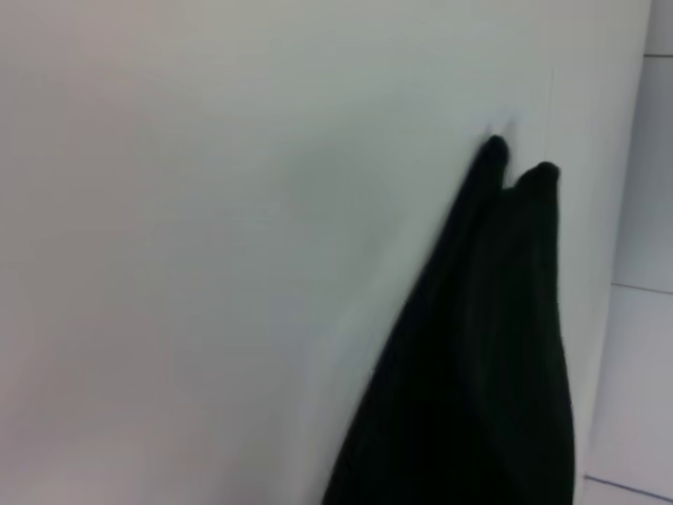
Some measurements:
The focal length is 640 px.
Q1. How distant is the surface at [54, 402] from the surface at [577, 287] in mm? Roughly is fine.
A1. 595

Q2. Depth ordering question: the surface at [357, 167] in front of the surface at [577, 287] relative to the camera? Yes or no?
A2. Yes.

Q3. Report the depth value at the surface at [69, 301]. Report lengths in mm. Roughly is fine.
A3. 88

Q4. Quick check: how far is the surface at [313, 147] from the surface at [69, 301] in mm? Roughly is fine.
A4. 68

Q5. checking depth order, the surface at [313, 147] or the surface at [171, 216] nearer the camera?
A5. surface at [171, 216]

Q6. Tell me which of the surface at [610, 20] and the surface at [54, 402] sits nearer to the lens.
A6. surface at [54, 402]

